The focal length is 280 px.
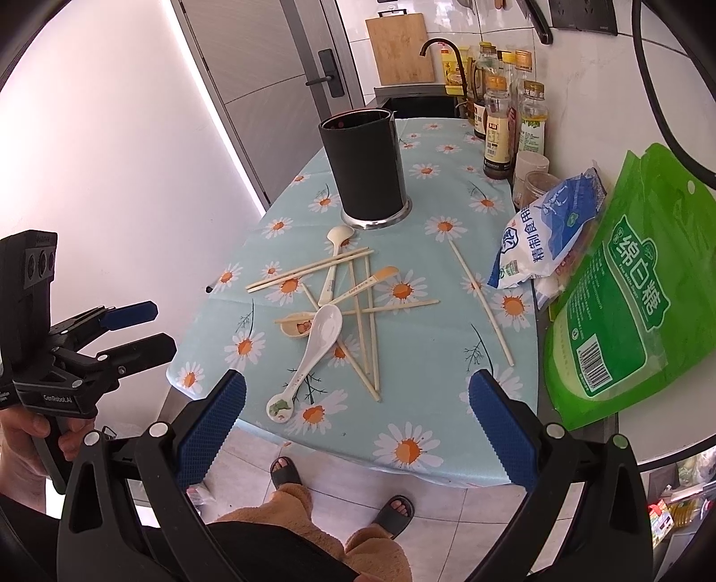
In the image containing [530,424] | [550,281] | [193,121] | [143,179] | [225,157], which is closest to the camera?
[530,424]

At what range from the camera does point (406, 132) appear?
25.38 inches

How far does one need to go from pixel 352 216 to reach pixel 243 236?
163.4 cm

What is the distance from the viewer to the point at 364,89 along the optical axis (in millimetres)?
1056

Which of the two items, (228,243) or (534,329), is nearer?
(534,329)

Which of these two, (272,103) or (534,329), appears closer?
(534,329)

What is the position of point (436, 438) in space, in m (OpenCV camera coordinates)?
(0.073, 0.126, 0.217)

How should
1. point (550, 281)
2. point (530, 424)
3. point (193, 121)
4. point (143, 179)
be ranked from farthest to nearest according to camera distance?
point (193, 121), point (143, 179), point (550, 281), point (530, 424)

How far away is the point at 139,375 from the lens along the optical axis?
1102mm

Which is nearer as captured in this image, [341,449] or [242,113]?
[341,449]

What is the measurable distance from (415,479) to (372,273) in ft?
3.028

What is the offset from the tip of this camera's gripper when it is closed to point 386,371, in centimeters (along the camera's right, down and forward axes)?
(3.1, 3.8, 14.1)

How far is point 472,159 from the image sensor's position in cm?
49.0

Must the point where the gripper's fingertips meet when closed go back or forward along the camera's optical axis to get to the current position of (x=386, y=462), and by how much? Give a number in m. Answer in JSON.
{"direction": "forward", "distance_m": 0.084}

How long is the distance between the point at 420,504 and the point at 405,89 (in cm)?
173.3

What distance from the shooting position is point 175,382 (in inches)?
12.46

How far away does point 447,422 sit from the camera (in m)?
0.223

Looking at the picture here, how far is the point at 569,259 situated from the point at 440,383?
0.181 m

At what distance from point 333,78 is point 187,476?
4.887ft

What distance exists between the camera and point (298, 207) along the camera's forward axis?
50.2 centimetres

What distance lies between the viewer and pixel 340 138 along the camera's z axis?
30.7 cm

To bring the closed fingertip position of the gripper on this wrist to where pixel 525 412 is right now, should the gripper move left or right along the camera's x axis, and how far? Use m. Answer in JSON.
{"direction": "right", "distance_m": 0.055}

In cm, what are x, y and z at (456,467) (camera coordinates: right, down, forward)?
(8.9, 14.8, 19.6)

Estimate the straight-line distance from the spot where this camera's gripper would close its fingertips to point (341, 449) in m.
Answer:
0.146

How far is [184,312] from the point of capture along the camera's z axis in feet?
4.708

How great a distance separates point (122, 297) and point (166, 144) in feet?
2.813

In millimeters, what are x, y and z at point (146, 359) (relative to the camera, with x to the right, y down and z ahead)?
(-121, 36, 123)
